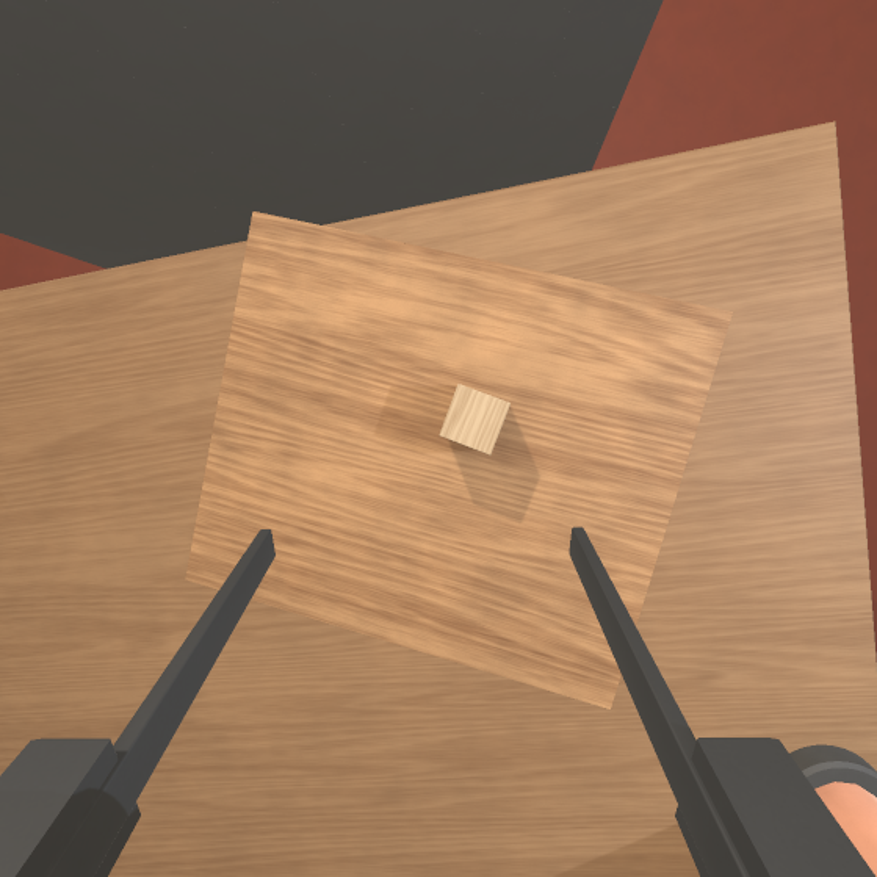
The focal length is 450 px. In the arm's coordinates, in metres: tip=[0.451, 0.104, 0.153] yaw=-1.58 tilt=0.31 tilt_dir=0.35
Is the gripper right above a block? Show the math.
Block: pixel (475, 418)
Where the gripper would land: (466, 454)
Error right in the image ≈ 0.010 m
Error up in the image ≈ 0.033 m
Image right, in the arm's axes = (cos(yaw), sin(yaw)) = (cos(-1.58), sin(-1.58)) = (-0.009, -1.000)
Image up, in the arm's axes = (-sin(yaw), cos(yaw)) = (1.000, -0.009)
Move = error right × image right + error up × image up = 0.010 × (-0.009, -1.000) + 0.033 × (1.000, -0.009) = (0.033, -0.010) m
Target = tip + move = (0.451, 0.104) + (0.033, -0.010) = (0.484, 0.094) m
Length of the move = √(0.033² + (-0.010)²) = 0.034 m
Lined up (within 0.02 m)? 0.034 ≥ 0.02, so no
